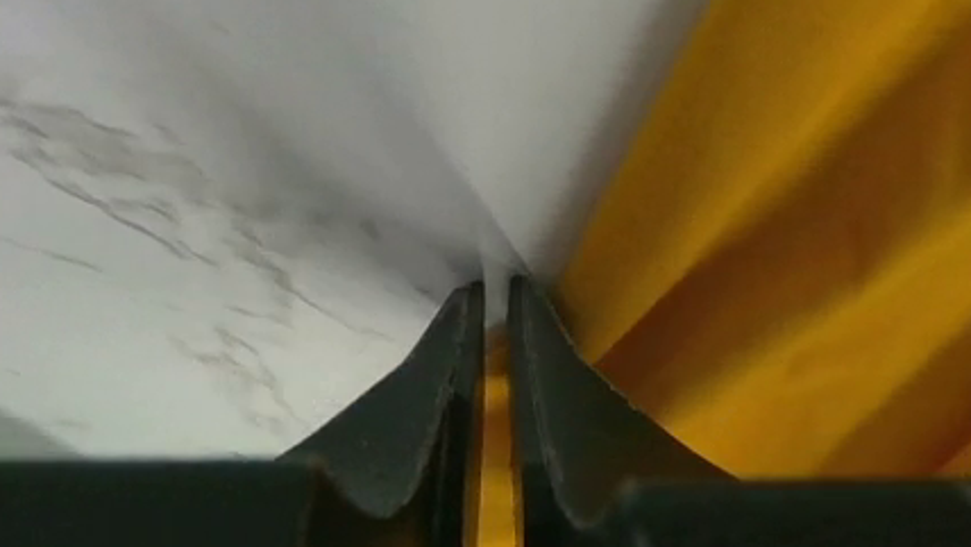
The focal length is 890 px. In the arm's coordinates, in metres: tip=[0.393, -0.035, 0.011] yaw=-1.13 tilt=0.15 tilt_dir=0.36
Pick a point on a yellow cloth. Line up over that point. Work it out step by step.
Yellow cloth: pixel (904, 237)
Where the gripper would land: (495, 293)
Error right in the image ~ 0.061 m
Error up in the image ~ 0.019 m
Image right, in the arm's axes = (cos(yaw), sin(yaw)) = (cos(-1.13), sin(-1.13)) = (0.427, -0.904)
Image up, in the arm's axes = (-sin(yaw), cos(yaw)) = (0.904, 0.427)
Move = error right * image right + error up * image up = 0.061 * (0.427, -0.904) + 0.019 * (0.904, 0.427) = (0.043, -0.047) m
Target = tip + move = (0.393, -0.035) + (0.043, -0.047) = (0.436, -0.082) m
Distance to move = sqrt(0.043**2 + (-0.047)**2) = 0.064 m
Lined up to begin with (within 0.02 m)? 0.064 >= 0.02, so no
